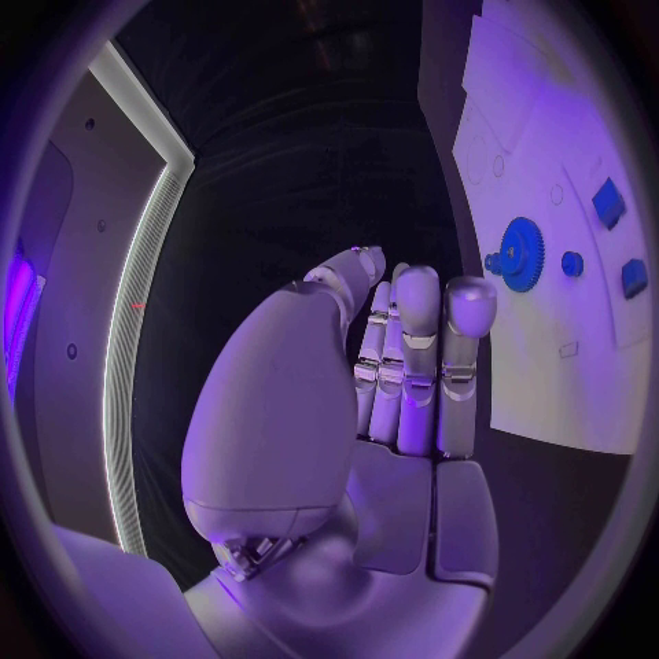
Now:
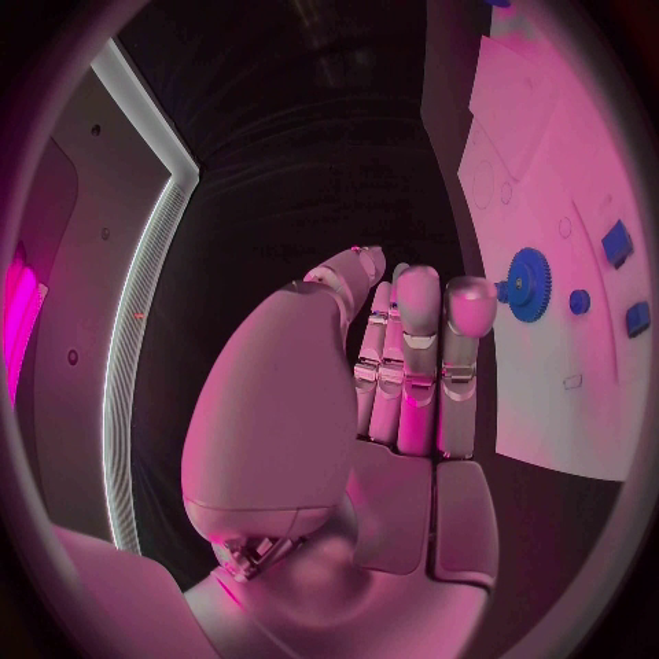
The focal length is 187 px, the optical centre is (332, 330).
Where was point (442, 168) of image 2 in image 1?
[438, 148]
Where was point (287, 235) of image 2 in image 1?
[284, 218]
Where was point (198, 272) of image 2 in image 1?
[195, 258]
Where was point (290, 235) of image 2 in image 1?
[286, 218]
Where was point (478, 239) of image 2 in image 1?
[472, 214]
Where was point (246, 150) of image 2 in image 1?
[241, 135]
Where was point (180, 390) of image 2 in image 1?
[179, 377]
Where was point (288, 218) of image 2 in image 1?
[285, 201]
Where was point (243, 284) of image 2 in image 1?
[240, 268]
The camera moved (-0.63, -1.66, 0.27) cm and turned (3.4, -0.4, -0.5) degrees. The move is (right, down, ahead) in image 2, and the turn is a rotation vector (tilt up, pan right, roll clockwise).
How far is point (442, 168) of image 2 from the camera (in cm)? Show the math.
In image 1: (438, 148)
Lens distortion: too large to triangulate
Depth ≈ 33.8 cm
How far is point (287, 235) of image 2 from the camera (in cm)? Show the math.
In image 1: (284, 218)
Lens distortion: too large to triangulate
Depth ≈ 81.1 cm
